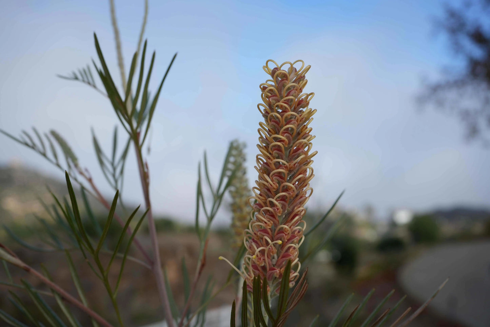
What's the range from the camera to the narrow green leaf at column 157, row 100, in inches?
I'd estimate 8.9 inches.

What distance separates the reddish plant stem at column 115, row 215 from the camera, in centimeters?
27.7 centimeters.

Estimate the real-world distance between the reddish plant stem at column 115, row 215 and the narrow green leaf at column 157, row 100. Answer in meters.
Roughly 0.095 meters in a straight line.

